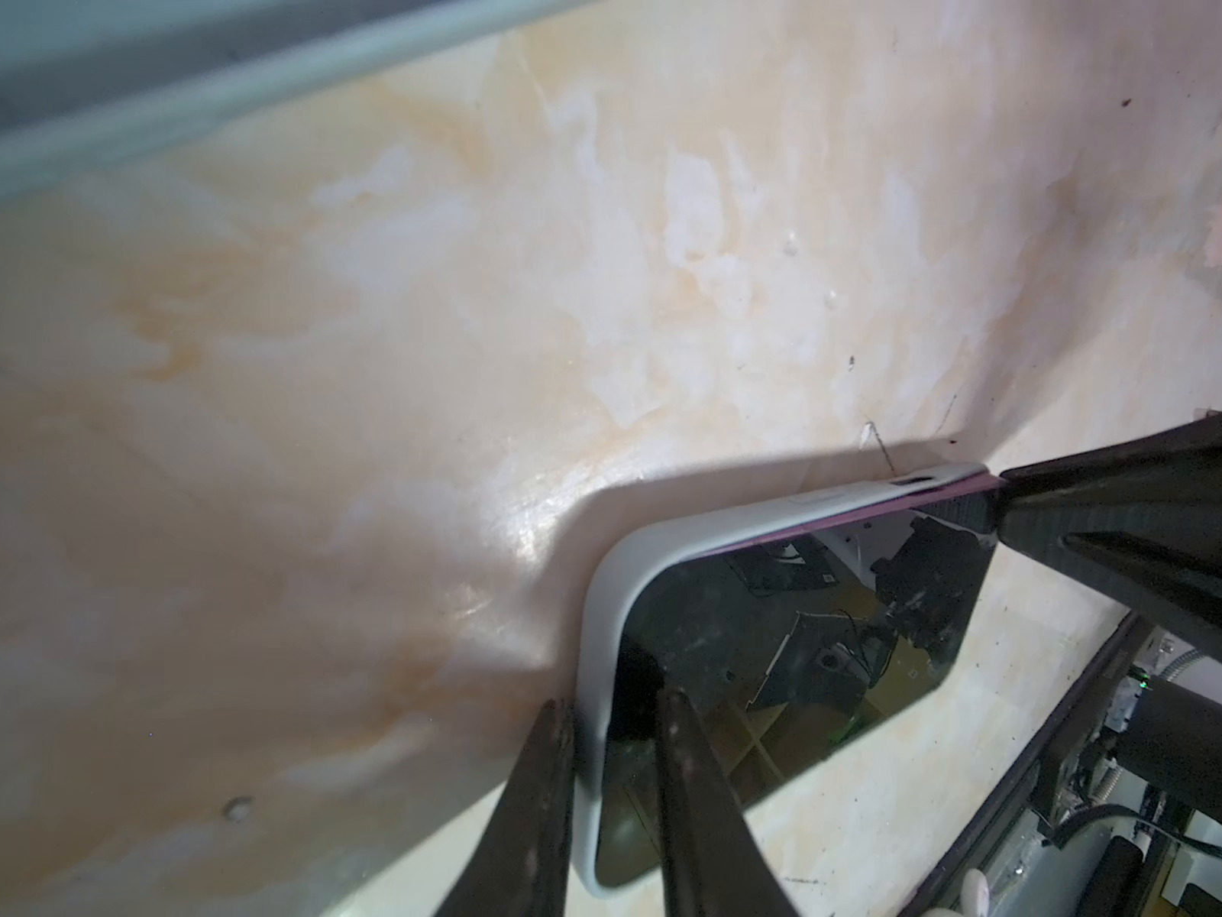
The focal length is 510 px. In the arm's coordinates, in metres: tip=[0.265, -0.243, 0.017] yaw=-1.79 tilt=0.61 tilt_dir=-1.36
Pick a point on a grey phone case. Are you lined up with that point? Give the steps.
Grey phone case: pixel (605, 604)
Spot straight below the gripper: (609, 733)
Error right in the picture ≈ -0.001 m
Error up in the picture ≈ 0.024 m
Picture right, in the arm's axes = (cos(yaw), sin(yaw)) = (cos(-1.79), sin(-1.79)) = (-0.217, -0.976)
Picture up, in the arm's axes = (-sin(yaw), cos(yaw)) = (0.976, -0.217)
Move = error right × picture right + error up × picture up = -0.001 × (-0.217, -0.976) + 0.024 × (0.976, -0.217) = (0.024, -0.004) m
Goal = tip + move = (0.265, -0.243) + (0.024, -0.004) = (0.289, -0.247) m
Distance to move = √(0.024² + (-0.004)²) = 0.024 m
Lined up (within 0.02 m)? 0.024 ≥ 0.02, so no
